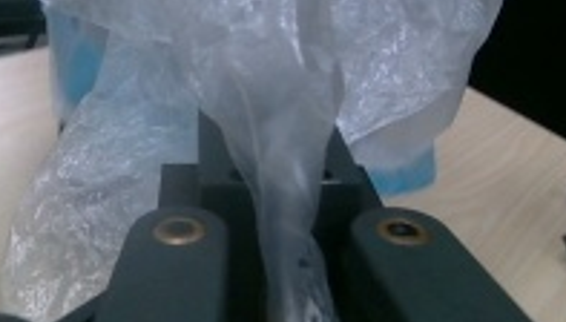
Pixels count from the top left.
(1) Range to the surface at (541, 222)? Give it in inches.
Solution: Roughly 21.0in.
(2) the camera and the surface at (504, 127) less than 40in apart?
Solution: yes
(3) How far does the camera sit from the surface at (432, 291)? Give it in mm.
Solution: Estimated at 67mm.
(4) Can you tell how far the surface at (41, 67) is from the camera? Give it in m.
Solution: The surface at (41, 67) sits about 0.525m away.
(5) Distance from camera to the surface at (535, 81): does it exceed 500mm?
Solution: yes
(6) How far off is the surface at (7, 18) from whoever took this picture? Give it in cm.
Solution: The depth is 112.6cm.
